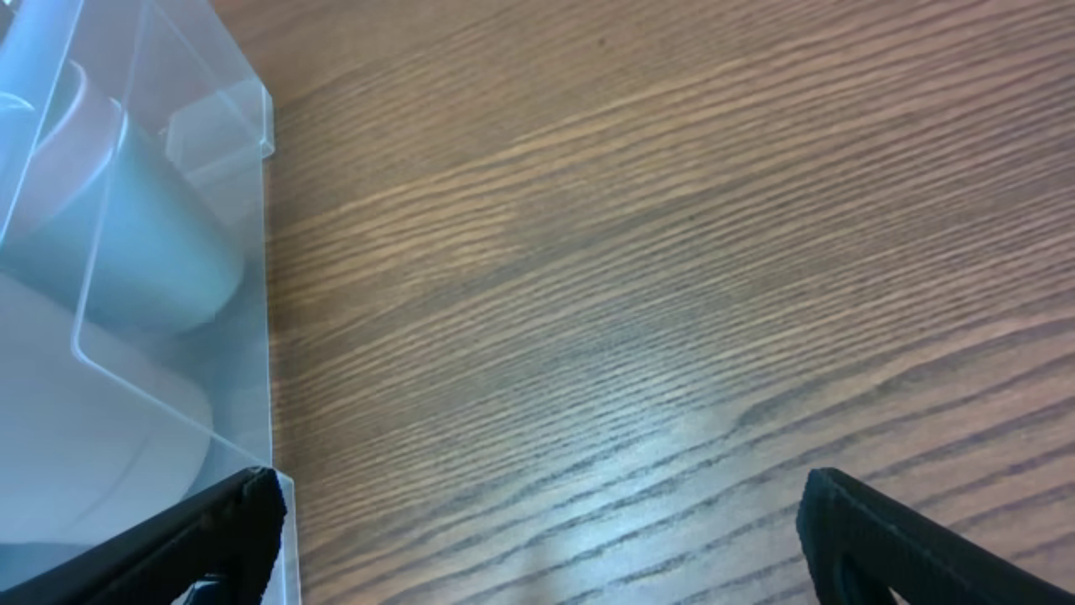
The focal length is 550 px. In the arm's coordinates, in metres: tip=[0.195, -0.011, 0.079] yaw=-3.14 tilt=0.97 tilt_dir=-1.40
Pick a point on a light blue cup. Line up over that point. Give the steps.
Light blue cup: pixel (165, 271)
Spot straight below the gripper: (599, 552)
Offset right in the picture ≈ -0.153 m
Offset up in the picture ≈ 0.093 m
Picture right, in the arm's axes = (cos(yaw), sin(yaw)) = (cos(-3.14), sin(-3.14)) = (-1.000, -0.002)
Picture up, in the arm's axes = (-sin(yaw), cos(yaw)) = (0.002, -1.000)
Move = offset right * picture right + offset up * picture up = -0.153 * (-1.000, -0.002) + 0.093 * (0.002, -1.000) = (0.153, -0.093) m
New position = tip + move = (0.195, -0.011) + (0.153, -0.093) = (0.348, -0.104) m
Distance to move = sqrt(0.153^2 + (-0.093)^2) = 0.179 m
Lined up before moving (within 0.02 m)? 0.179 >= 0.02, so no
